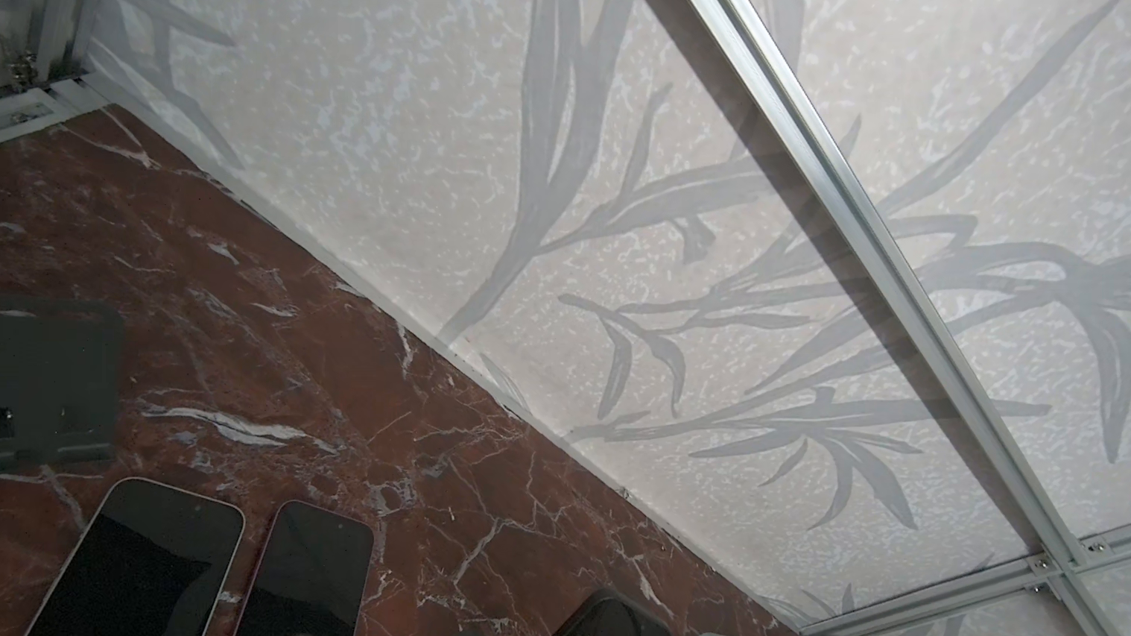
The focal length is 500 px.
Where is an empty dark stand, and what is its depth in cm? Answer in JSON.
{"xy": [7, 385], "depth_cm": 23.7}
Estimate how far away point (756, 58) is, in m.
0.369
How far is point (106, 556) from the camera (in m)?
0.268
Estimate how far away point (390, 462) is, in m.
0.436
